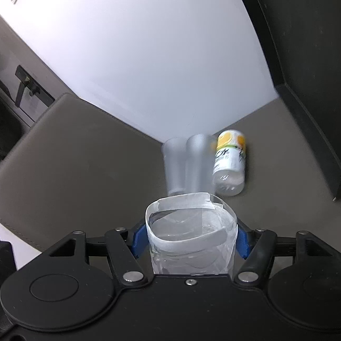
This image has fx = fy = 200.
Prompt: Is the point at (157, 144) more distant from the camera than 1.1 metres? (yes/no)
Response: no

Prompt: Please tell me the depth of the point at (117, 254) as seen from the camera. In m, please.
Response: 0.073 metres

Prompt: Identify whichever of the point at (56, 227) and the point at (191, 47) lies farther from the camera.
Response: the point at (191, 47)

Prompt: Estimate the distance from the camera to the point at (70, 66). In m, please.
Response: 0.454 metres

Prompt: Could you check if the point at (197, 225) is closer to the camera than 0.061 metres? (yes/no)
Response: no

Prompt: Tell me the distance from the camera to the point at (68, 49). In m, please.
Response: 0.413 metres

